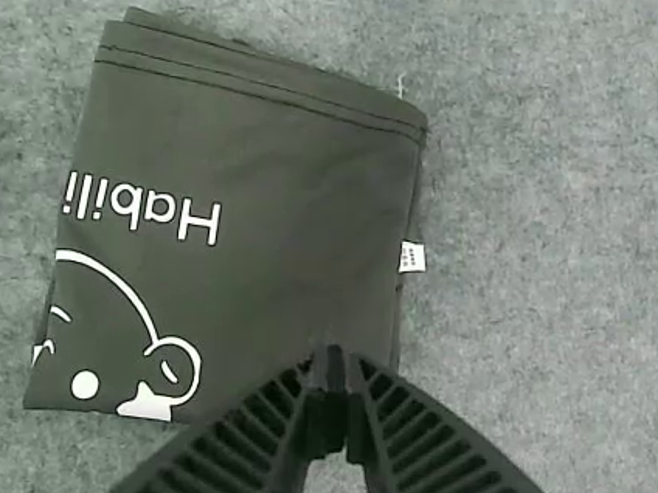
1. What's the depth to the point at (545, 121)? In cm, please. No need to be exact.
~39 cm.
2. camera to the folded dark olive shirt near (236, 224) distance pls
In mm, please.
~324 mm.
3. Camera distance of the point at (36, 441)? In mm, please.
~304 mm.
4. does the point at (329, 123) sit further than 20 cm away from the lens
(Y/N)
Y.
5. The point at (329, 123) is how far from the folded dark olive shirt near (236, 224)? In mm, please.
~65 mm.
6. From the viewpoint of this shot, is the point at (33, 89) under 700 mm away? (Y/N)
Y.
